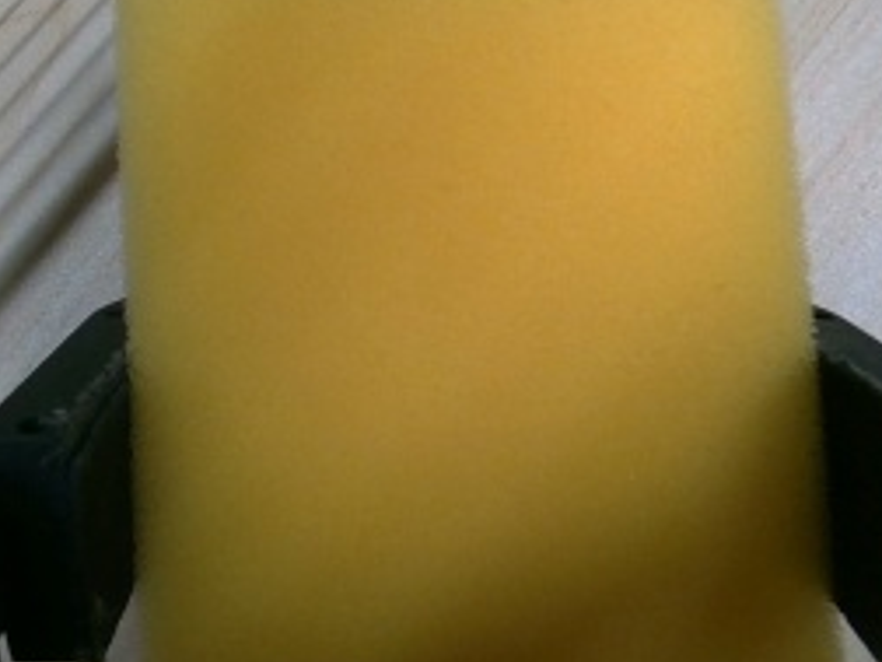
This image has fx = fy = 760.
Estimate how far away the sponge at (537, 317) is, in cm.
7.5
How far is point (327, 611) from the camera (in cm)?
7.2
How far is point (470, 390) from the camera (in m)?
0.07
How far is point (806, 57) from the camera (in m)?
0.11
